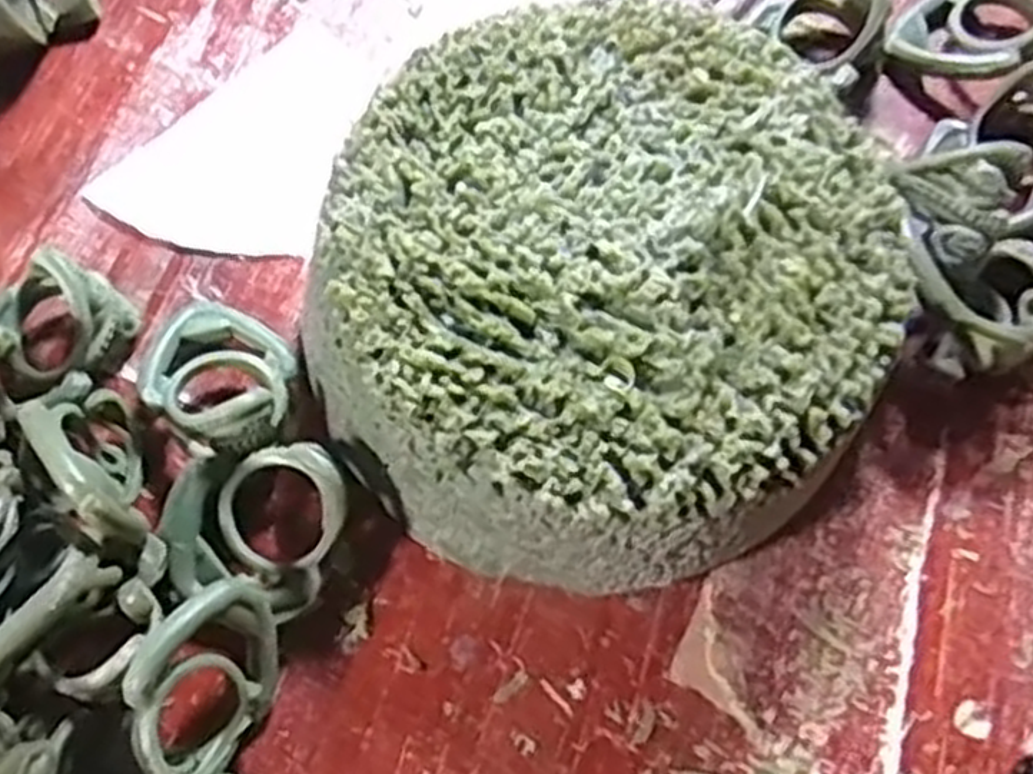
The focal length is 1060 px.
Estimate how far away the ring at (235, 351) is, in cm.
20.8
